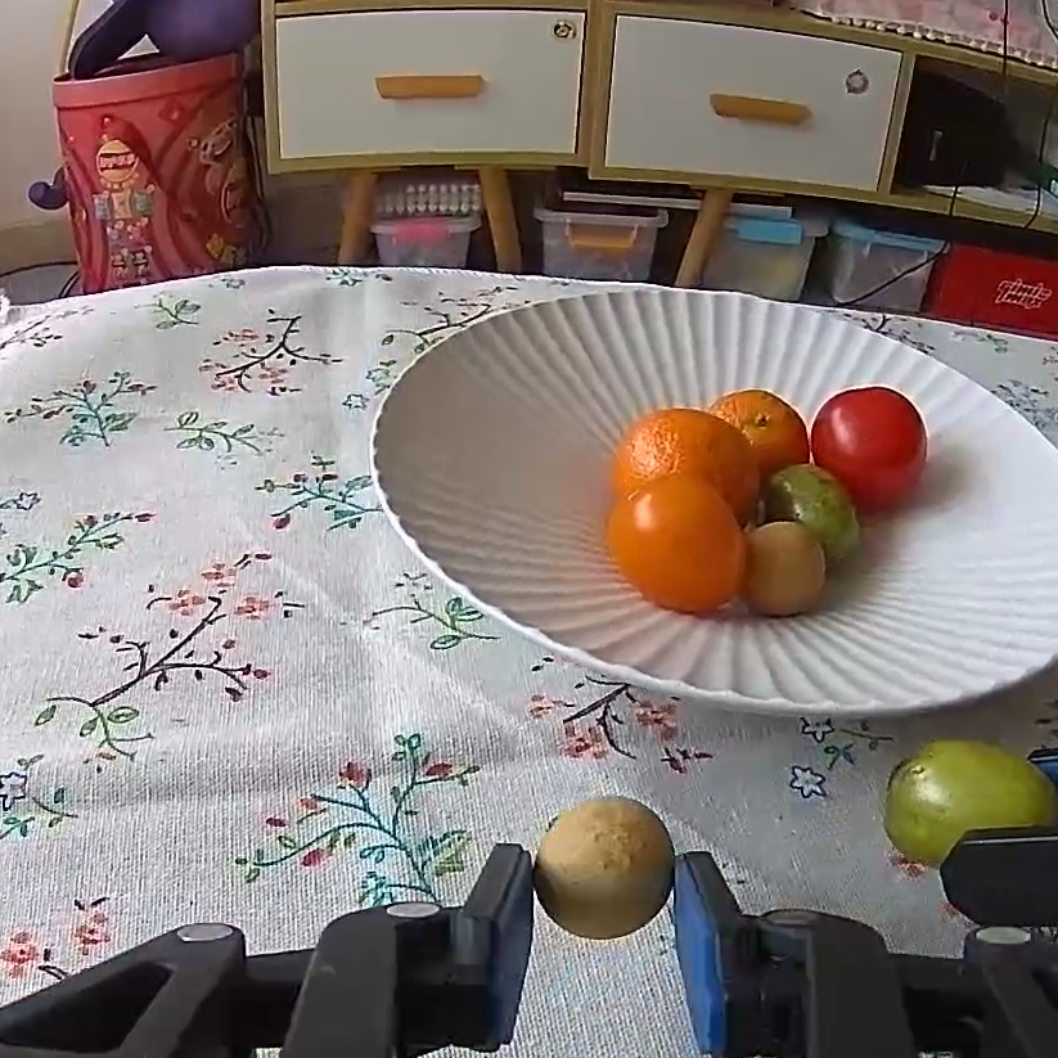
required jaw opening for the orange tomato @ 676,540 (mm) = 32
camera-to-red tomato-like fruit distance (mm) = 276
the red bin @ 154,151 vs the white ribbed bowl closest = white ribbed bowl
